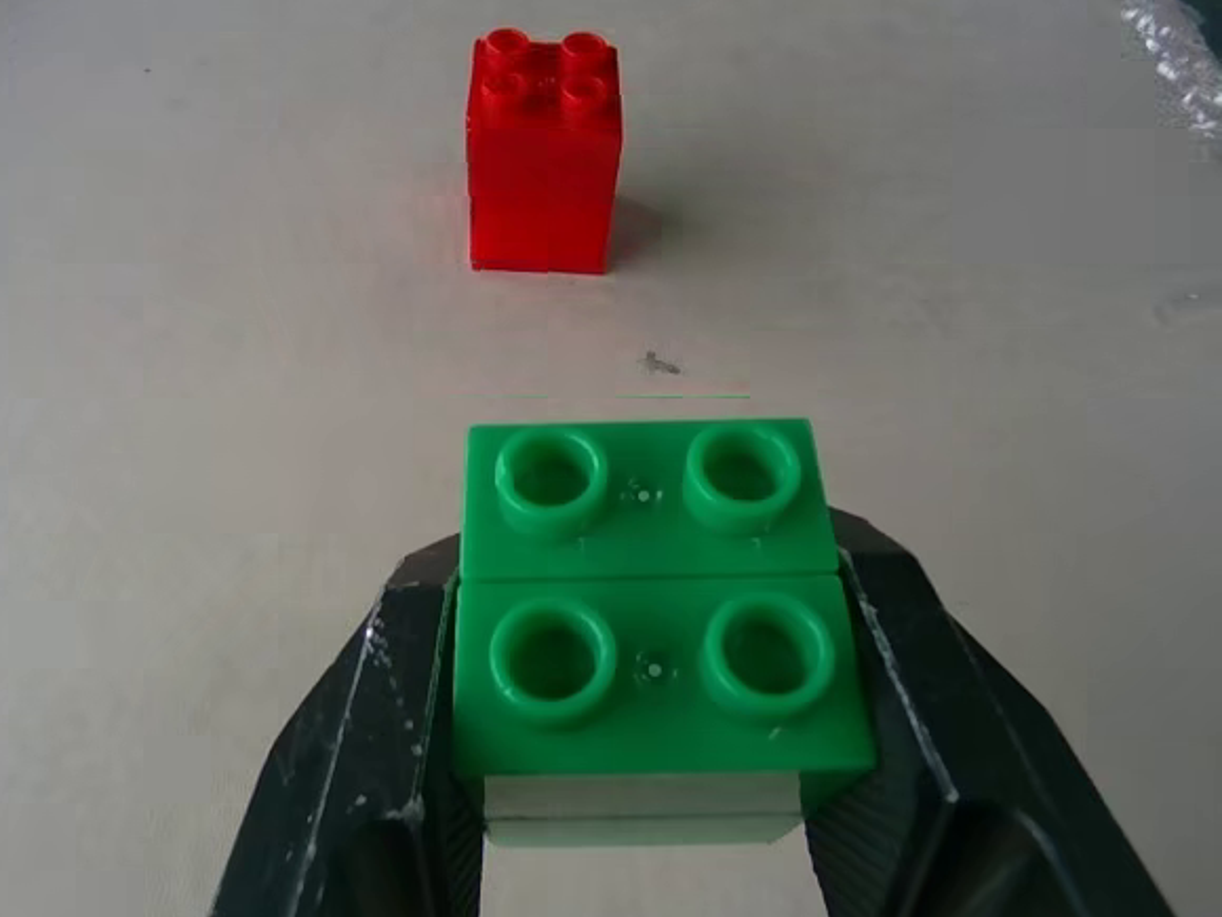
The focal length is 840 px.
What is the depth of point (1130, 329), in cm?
16.0
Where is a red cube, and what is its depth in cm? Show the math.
Location: (542, 148)
Opposite edges: (540, 270), (547, 42)
Span in pixels = sqrt((547 - 540)^2 + (270 - 42)^2) = 228 px
True span ≈ 4.0 cm
Distance from the camera = focal length * true span / span in pixels = 840 * 4.0 / 228 = 14.7 cm
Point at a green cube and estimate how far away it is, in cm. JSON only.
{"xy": [647, 629], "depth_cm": 6.2}
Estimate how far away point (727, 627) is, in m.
0.060
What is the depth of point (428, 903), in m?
0.055
